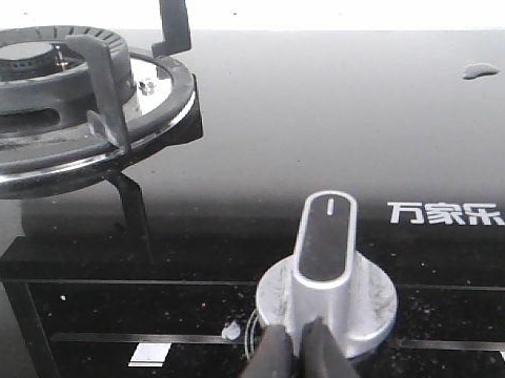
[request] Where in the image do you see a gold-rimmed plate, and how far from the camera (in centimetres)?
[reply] No gold-rimmed plate in view.
